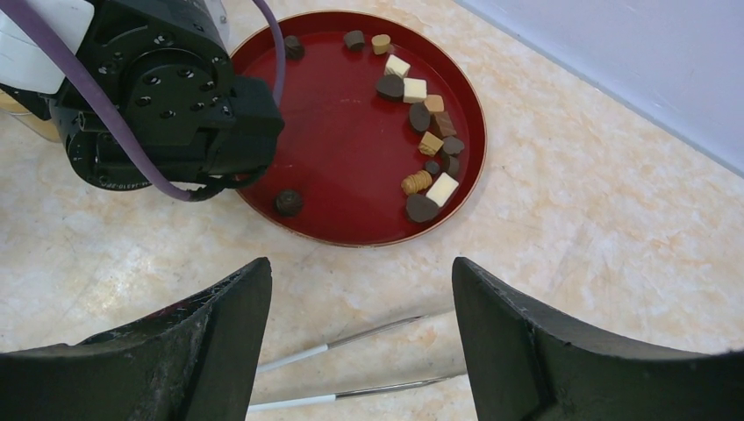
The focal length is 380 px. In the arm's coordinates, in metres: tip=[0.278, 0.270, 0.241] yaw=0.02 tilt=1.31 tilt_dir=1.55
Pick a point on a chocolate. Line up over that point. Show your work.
Chocolate: at (421, 114)
Going straight down, the gripper lands at: (327, 336)
Error right in the image ≈ 0.093 m
Error up in the image ≈ 0.240 m
Image right, in the arm's axes = (cos(yaw), sin(yaw)) = (cos(0.02), sin(0.02)) = (1.000, 0.020)
Image up, in the arm's axes = (-sin(yaw), cos(yaw)) = (-0.020, 1.000)
Move = error right · image right + error up · image up = 0.093 · (1.000, 0.020) + 0.240 · (-0.020, 1.000) = (0.088, 0.242) m
New position = tip + move = (0.278, 0.270) + (0.088, 0.242) = (0.366, 0.512) m
Length of the move = √(0.088² + 0.242²) = 0.258 m
Already lined up (within 0.02 m)? 0.258 ≥ 0.02, so no
